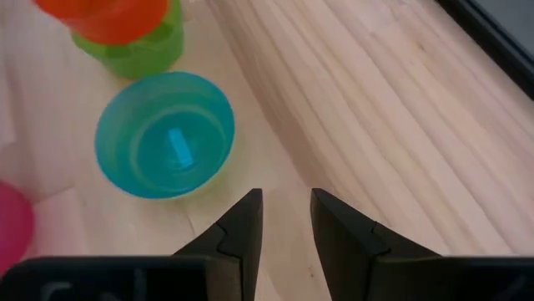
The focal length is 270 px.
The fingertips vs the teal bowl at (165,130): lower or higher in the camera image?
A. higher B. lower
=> B
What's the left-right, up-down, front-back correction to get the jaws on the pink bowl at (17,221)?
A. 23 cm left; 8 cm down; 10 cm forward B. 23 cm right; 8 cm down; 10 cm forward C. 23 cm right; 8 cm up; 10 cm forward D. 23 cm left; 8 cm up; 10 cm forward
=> A
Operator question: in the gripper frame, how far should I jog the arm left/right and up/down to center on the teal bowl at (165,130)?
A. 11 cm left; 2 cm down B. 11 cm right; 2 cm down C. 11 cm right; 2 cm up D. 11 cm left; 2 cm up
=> A
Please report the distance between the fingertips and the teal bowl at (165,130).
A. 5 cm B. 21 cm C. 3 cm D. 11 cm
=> B
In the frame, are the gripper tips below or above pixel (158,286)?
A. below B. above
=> B
